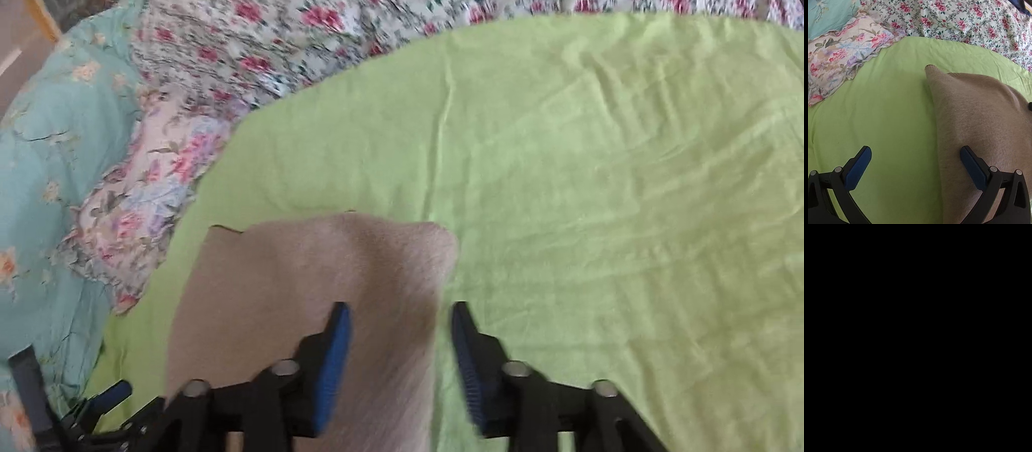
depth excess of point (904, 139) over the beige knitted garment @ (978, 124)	0.053m
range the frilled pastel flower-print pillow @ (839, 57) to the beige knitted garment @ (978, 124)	0.379m
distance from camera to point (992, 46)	0.334m
